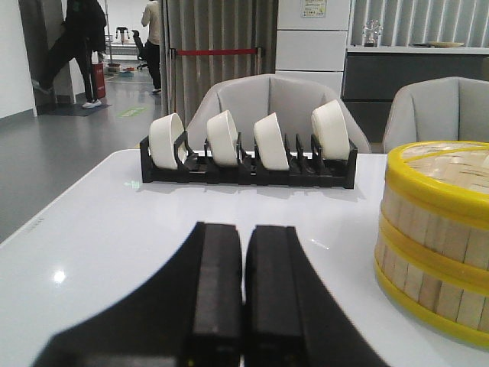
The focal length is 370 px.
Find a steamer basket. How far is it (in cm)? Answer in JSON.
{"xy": [432, 248], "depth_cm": 35.5}
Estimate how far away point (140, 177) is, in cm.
74.7
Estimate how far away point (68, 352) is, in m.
0.064
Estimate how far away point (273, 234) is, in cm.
11.4
